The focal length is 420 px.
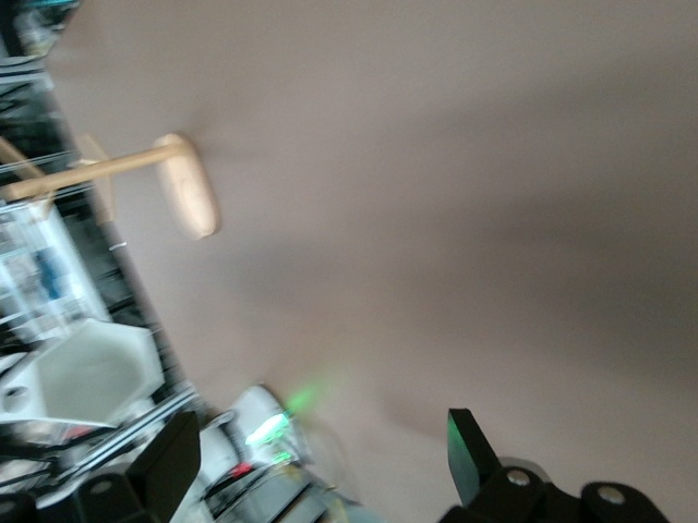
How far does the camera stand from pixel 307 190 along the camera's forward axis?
0.611 meters

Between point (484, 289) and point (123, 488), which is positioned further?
point (484, 289)

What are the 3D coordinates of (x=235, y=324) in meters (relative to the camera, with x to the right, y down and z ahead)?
(-0.285, 0.149, 1.028)

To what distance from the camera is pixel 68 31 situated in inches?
38.03

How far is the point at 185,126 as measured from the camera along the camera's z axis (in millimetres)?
780

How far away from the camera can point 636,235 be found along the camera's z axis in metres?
0.352

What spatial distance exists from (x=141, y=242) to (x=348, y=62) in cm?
102.0

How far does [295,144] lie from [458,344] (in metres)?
0.349

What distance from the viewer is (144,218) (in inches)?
45.03

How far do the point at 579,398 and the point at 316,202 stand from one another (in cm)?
40.7

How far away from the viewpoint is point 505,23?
0.350m

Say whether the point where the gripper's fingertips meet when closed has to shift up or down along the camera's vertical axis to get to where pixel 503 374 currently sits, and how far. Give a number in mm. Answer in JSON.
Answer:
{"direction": "down", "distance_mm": 77}

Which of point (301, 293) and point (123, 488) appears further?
point (301, 293)

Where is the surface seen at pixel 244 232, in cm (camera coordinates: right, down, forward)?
(-20.1, -5.8, 79.4)

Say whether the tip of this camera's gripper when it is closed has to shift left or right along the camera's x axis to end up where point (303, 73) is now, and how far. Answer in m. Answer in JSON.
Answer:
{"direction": "left", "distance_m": 0.048}

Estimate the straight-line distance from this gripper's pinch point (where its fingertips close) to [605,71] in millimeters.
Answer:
328

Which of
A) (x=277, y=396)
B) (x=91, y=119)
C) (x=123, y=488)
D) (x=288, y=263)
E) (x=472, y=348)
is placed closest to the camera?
(x=123, y=488)

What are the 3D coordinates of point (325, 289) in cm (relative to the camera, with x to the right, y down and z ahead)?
(-4.3, 4.2, 68.9)

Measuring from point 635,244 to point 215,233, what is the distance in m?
0.746

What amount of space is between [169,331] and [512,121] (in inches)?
54.82

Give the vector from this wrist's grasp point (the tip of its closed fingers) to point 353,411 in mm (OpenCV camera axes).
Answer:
(15, 223, 639)

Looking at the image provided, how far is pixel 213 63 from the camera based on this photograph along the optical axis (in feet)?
2.079

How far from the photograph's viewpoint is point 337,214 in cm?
58.9

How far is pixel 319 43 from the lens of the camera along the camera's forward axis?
48.2cm

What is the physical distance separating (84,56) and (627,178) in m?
1.133

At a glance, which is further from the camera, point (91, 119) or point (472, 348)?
point (91, 119)

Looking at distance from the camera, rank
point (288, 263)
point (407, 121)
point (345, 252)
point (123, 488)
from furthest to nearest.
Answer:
point (288, 263) > point (345, 252) > point (407, 121) > point (123, 488)
